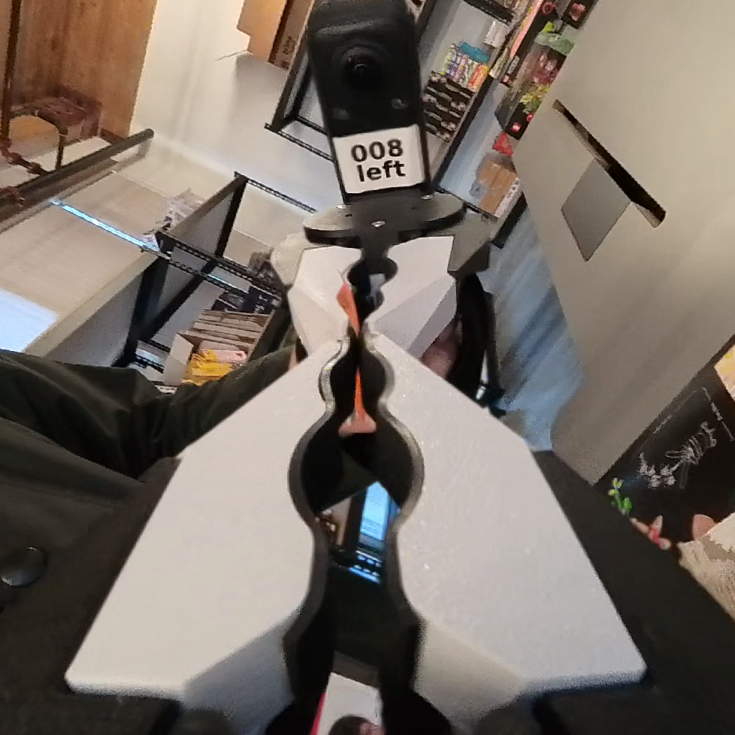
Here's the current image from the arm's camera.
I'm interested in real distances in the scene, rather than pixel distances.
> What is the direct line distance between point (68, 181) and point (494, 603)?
430.2 cm.
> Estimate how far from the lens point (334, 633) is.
36.5 cm.
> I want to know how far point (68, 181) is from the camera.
377.8 cm.
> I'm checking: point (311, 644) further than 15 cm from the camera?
No.
